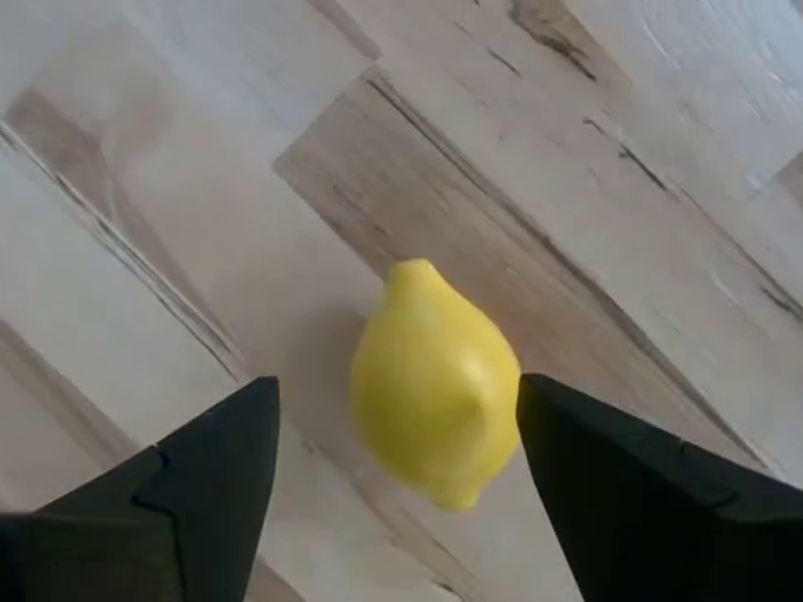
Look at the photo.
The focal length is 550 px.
Q1. How far are the pincers' tips from the yellow lemon at (437, 370)? In inches, please.
A1. 0.8 inches

